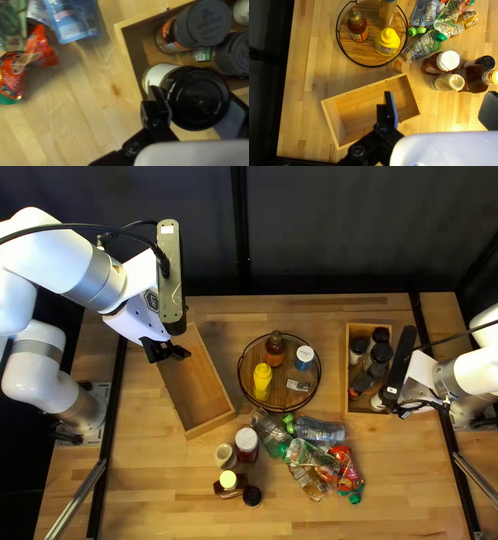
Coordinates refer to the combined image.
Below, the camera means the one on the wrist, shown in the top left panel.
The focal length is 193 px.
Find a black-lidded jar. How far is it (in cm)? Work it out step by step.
Position in the image: (199, 98)
Edges: (170, 107), (210, 70)
Size in the image = sqrt((210 - 170)**2 + (107 - 70)**2) = 54 px
Real size ~ 3.6 cm
Depth = focal length * real size / size in the image = 193 * 3.6 / 54 = 12.9 cm
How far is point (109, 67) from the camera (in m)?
0.29
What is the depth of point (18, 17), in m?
0.24
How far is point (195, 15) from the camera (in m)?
0.17
